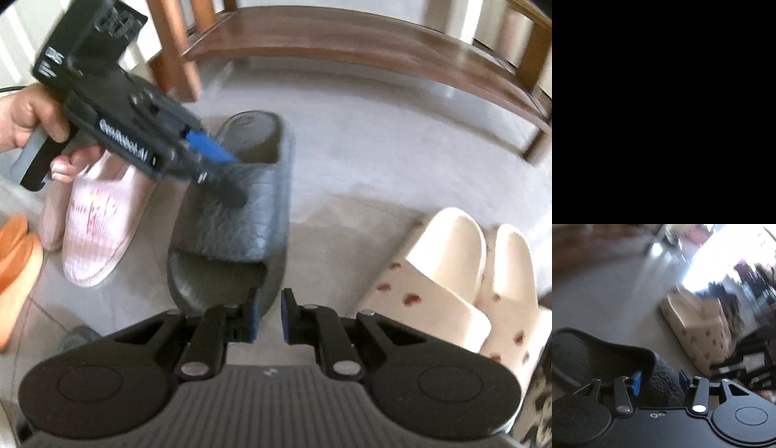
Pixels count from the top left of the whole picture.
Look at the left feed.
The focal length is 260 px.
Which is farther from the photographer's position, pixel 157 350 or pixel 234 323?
pixel 234 323

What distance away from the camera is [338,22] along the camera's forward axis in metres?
0.328

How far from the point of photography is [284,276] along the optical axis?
22.5 centimetres

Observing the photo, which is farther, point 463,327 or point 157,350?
point 463,327

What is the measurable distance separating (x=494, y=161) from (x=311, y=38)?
1.091ft

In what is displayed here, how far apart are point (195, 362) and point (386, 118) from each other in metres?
0.387

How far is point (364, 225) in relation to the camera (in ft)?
0.827

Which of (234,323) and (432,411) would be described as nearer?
(432,411)

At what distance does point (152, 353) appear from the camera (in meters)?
0.057

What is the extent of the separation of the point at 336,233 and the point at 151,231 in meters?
0.202

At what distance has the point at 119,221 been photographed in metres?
0.250

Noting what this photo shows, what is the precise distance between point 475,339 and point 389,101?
14.55 inches

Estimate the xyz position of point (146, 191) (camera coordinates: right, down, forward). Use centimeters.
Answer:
(-16.2, -5.3, 28.5)

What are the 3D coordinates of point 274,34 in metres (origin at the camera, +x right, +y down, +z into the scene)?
(-0.005, -0.302, 0.302)

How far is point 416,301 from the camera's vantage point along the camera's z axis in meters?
0.147

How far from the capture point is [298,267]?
0.780 ft

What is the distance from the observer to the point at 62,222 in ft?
0.874

